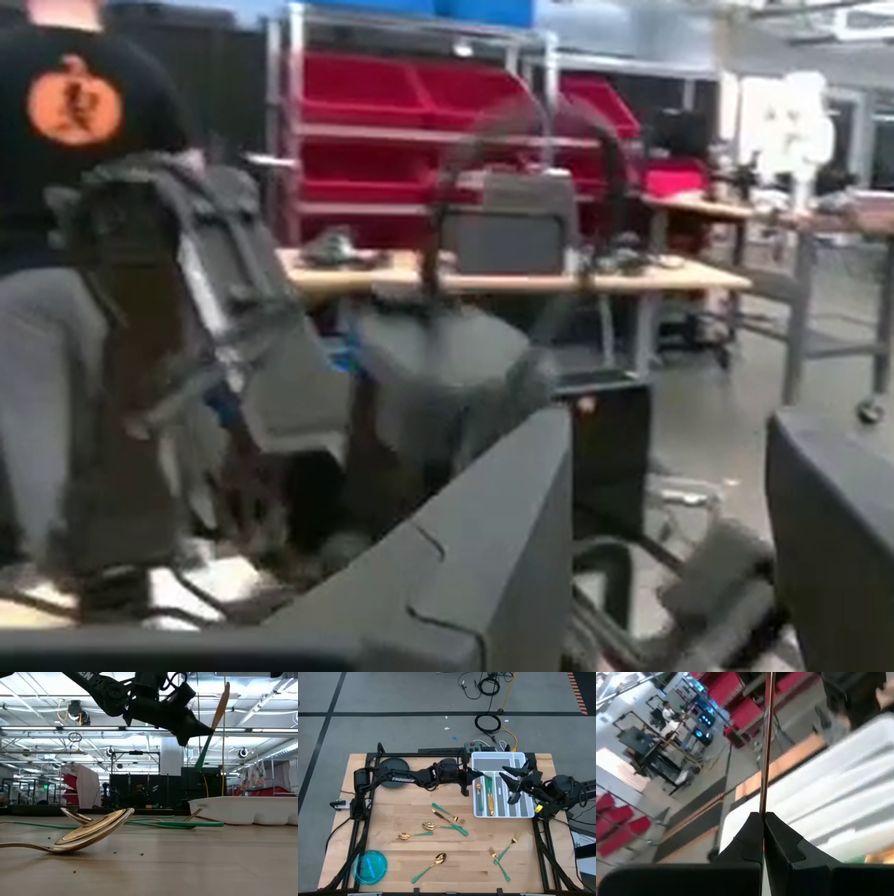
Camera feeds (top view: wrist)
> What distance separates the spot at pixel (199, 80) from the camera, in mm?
3988 mm
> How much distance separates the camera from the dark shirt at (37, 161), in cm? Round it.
223 cm
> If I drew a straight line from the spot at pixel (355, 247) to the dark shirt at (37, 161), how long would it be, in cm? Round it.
161 cm
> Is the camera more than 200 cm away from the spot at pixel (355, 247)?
yes
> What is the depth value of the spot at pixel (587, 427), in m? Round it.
2.79 m
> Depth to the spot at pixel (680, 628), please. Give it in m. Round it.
0.29 m
